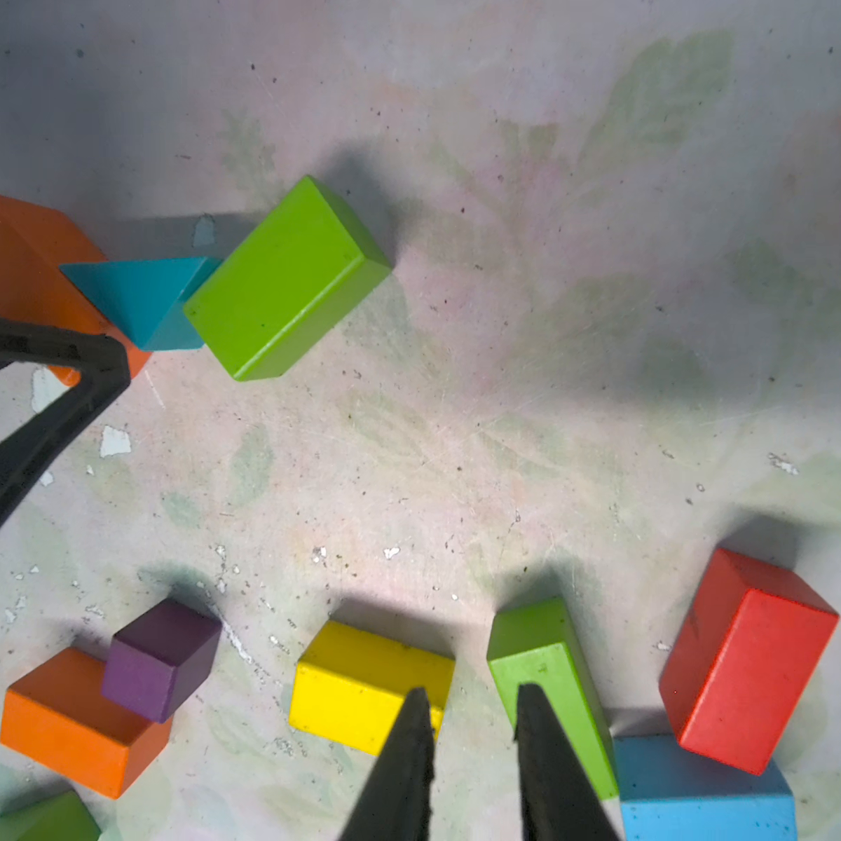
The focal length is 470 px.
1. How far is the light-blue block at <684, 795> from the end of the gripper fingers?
~12.9 centimetres
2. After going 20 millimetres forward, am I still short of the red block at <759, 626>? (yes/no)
yes
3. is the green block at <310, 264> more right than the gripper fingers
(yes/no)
no
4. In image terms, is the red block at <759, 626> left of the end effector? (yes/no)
no
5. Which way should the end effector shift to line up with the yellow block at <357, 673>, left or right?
left
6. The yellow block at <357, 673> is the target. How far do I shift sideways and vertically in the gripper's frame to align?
4.0 centimetres to the left and 7.1 centimetres down
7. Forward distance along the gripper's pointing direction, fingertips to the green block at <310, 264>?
~9.1 centimetres
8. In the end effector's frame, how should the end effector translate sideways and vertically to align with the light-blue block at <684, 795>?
7.9 centimetres to the right and 9.6 centimetres down
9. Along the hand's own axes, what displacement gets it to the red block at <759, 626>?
9.4 centimetres to the right, 3.2 centimetres down and 4.7 centimetres forward
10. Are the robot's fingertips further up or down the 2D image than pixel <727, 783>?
up
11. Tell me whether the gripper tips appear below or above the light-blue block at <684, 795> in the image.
above
